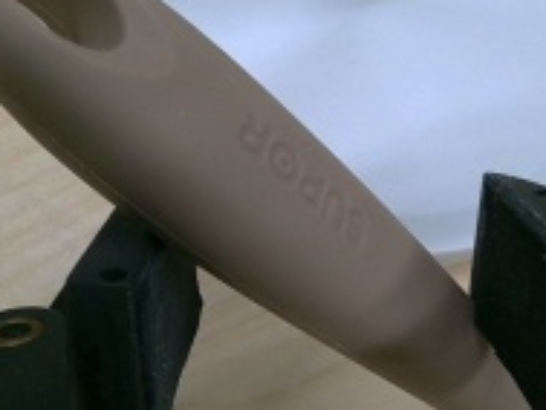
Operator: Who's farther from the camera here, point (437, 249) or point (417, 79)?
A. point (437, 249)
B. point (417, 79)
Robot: B
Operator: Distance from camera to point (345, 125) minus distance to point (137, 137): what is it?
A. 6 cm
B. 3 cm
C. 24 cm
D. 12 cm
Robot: D
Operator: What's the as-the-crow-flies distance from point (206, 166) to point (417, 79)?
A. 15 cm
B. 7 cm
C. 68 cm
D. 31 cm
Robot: A
